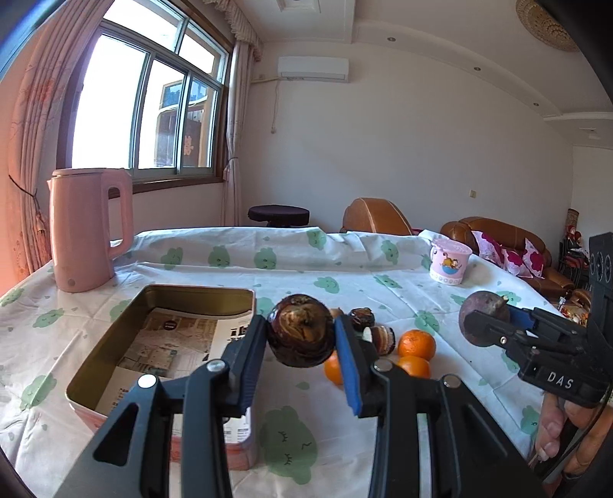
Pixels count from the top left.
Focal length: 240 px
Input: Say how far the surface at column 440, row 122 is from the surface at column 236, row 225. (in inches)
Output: ~105.0 inches
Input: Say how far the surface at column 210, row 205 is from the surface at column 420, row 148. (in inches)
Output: ~92.8 inches
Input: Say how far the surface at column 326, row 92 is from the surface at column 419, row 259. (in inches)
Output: ~97.2 inches
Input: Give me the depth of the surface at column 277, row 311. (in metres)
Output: ~0.117 metres
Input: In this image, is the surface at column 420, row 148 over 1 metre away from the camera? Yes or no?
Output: Yes
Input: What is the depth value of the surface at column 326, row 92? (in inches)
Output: ~83.1 inches
